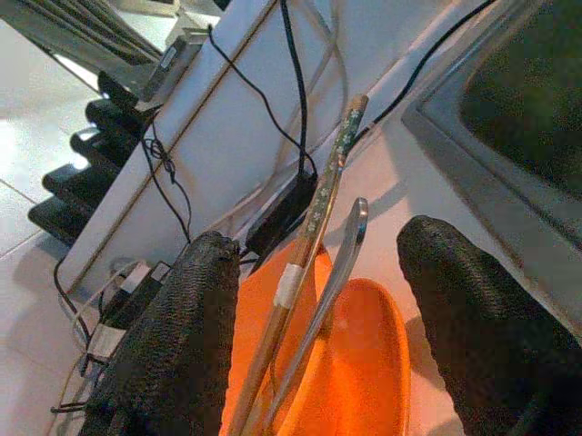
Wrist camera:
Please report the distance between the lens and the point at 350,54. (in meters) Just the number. 0.447
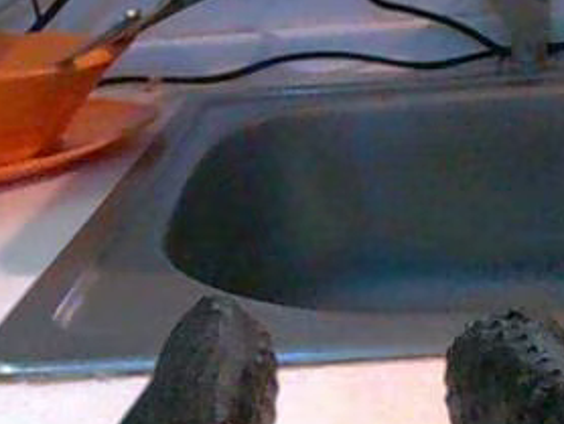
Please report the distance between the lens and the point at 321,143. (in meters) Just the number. 0.586
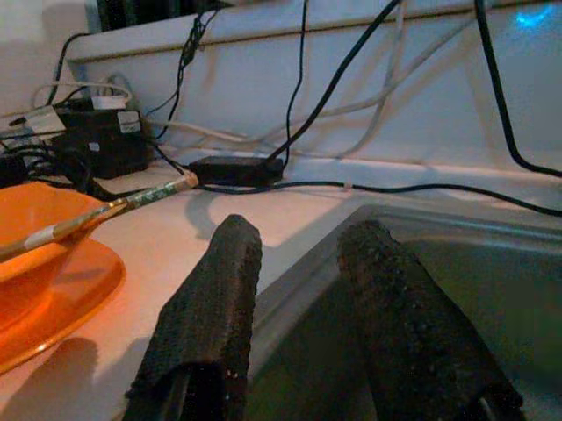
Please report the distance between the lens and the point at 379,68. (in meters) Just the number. 0.385
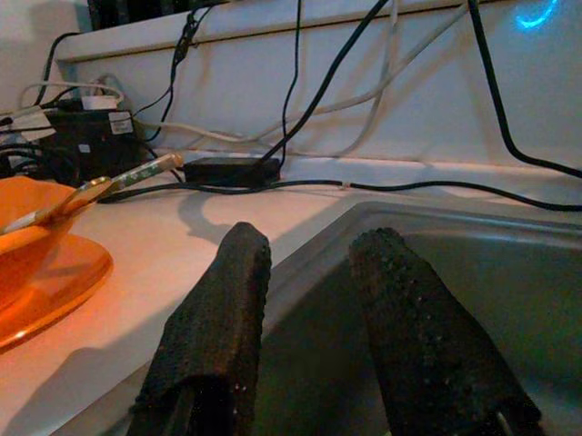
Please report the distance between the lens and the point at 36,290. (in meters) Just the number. 0.248
